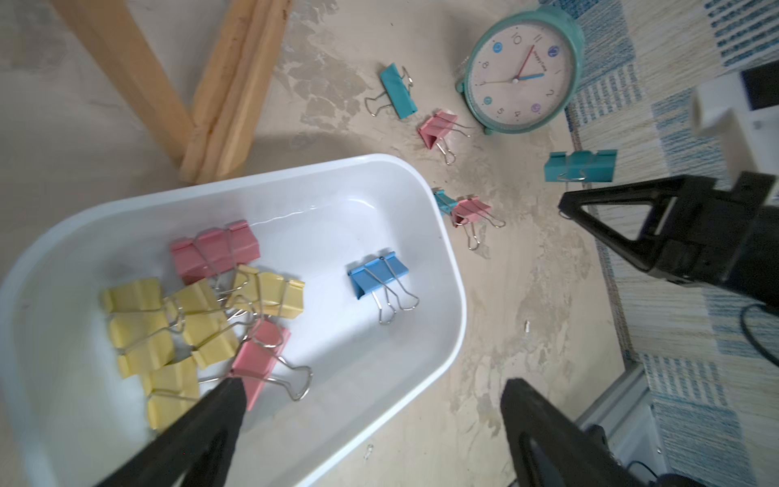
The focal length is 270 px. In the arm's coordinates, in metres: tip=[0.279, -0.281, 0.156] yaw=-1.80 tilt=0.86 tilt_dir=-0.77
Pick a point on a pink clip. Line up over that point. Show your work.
Pink clip: at (209, 254)
Where the gripper would land: (287, 346)
Gap right in the image ~ -0.057 m
Gap up in the image ~ 0.060 m
Image right, in the arm's axes = (cos(yaw), sin(yaw)) = (cos(-1.80), sin(-1.80)) = (-0.227, -0.974)
Image up, in the arm's axes = (-sin(yaw), cos(yaw)) = (0.974, -0.227)
Move = gap right * image right + gap up * image up = -0.057 * (-0.227, -0.974) + 0.060 * (0.974, -0.227) = (0.071, 0.042) m
New position = tip + move = (0.279, -0.281) + (0.071, 0.042) = (0.350, -0.239) m
Length of the move = sqrt(0.071**2 + 0.042**2) = 0.082 m
Lined up before the move (within 0.02 m)? 0.082 >= 0.02, so no
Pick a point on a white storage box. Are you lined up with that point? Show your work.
White storage box: at (328, 214)
Where the gripper would land: (287, 346)
Gap right in the image ~ 0.030 m
Gap up in the image ~ 0.102 m
Image right, in the arm's axes = (cos(yaw), sin(yaw)) = (cos(-1.80), sin(-1.80)) = (-0.227, -0.974)
Image up, in the arm's axes = (-sin(yaw), cos(yaw)) = (0.974, -0.227)
Move = gap right * image right + gap up * image up = 0.030 * (-0.227, -0.974) + 0.102 * (0.974, -0.227) = (0.093, -0.052) m
New position = tip + move = (0.279, -0.281) + (0.093, -0.052) = (0.372, -0.333) m
Length of the move = sqrt(0.093**2 + (-0.052)**2) = 0.107 m
Lined up (within 0.02 m)? 0.107 >= 0.02, so no
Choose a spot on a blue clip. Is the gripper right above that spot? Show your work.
Blue clip: at (396, 90)
Where the gripper would land: (287, 346)
Gap right in the image ~ 0.094 m
Gap up in the image ~ 0.240 m
Image right, in the arm's axes = (cos(yaw), sin(yaw)) = (cos(-1.80), sin(-1.80)) = (-0.227, -0.974)
Image up, in the arm's axes = (-sin(yaw), cos(yaw)) = (0.974, -0.227)
Move = gap right * image right + gap up * image up = 0.094 * (-0.227, -0.974) + 0.240 * (0.974, -0.227) = (0.212, -0.146) m
New position = tip + move = (0.279, -0.281) + (0.212, -0.146) = (0.491, -0.427) m
Length of the move = sqrt(0.212**2 + (-0.146)**2) = 0.257 m
Lined up (within 0.02 m)? 0.257 >= 0.02, so no
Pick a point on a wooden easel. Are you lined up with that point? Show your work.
Wooden easel: at (204, 136)
Where the gripper would land: (287, 346)
Gap right in the image ~ -0.067 m
Gap up in the image ~ 0.120 m
Image right, in the arm's axes = (cos(yaw), sin(yaw)) = (cos(-1.80), sin(-1.80)) = (-0.227, -0.974)
Image up, in the arm's axes = (-sin(yaw), cos(yaw)) = (0.974, -0.227)
Move = gap right * image right + gap up * image up = -0.067 * (-0.227, -0.974) + 0.120 * (0.974, -0.227) = (0.132, 0.038) m
New position = tip + move = (0.279, -0.281) + (0.132, 0.038) = (0.411, -0.243) m
Length of the move = sqrt(0.132**2 + 0.038**2) = 0.137 m
Lined up (within 0.02 m)? 0.137 >= 0.02, so no
